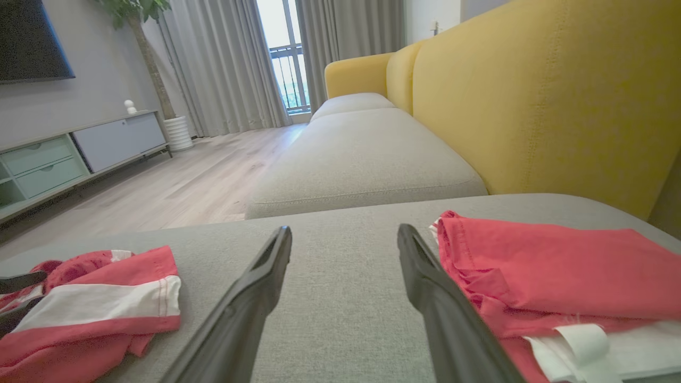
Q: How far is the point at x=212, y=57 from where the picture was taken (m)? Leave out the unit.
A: 3.24
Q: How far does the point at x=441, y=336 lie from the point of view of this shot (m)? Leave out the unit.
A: 0.07
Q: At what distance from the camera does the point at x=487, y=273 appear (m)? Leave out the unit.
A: 0.19
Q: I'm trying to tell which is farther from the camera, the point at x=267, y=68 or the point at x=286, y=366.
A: point at x=267, y=68
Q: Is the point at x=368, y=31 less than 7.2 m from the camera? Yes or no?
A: yes
